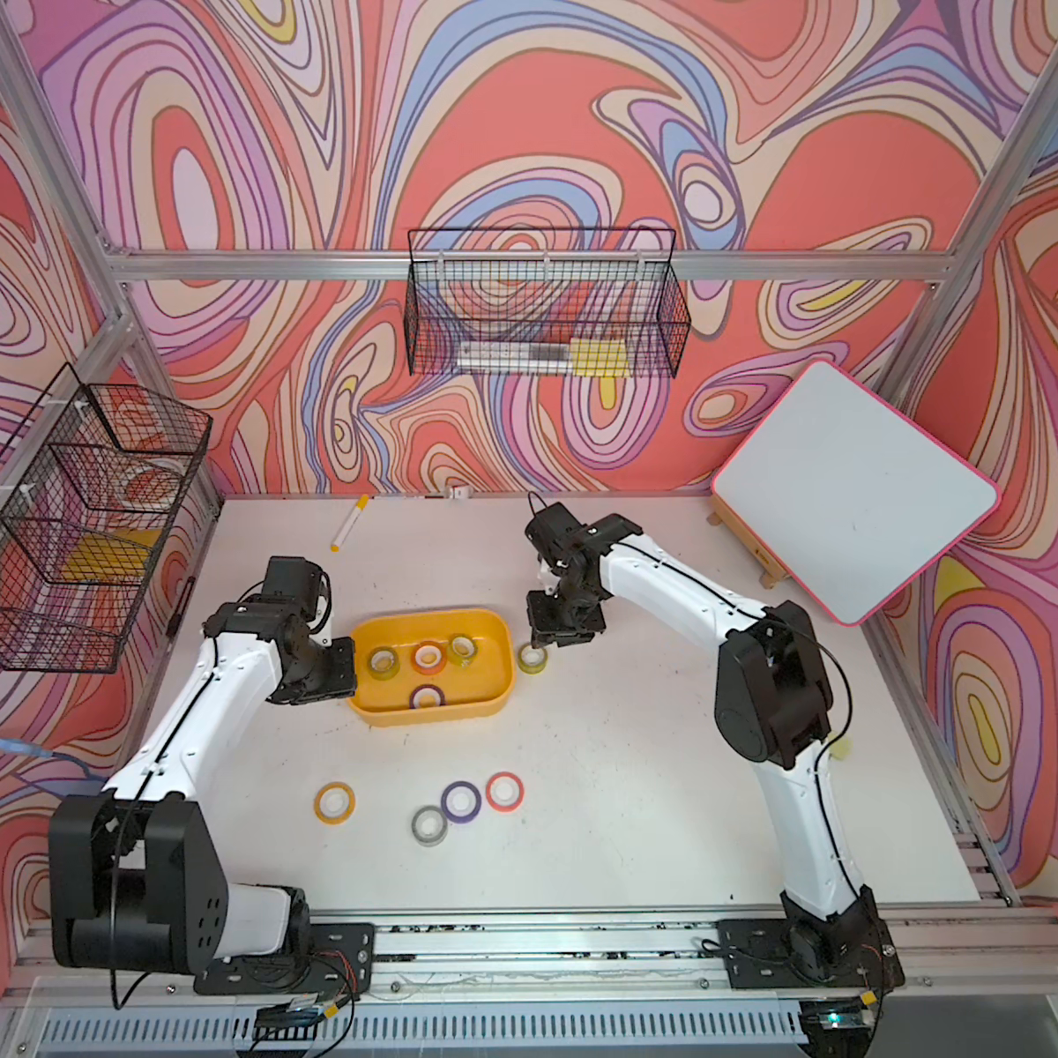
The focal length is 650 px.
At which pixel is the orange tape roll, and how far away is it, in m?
(335, 802), 0.868 m
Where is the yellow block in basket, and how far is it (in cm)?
(100, 557), 73.0 cm
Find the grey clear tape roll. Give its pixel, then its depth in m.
(428, 824), 0.845 m
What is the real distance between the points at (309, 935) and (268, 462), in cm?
80.6
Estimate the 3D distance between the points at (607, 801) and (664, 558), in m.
0.385
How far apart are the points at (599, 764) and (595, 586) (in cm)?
31.4
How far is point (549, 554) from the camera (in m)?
0.814
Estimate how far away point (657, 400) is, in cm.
111.9
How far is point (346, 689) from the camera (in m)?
0.755
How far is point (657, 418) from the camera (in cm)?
114.6
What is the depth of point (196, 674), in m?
0.537
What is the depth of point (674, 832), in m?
0.845
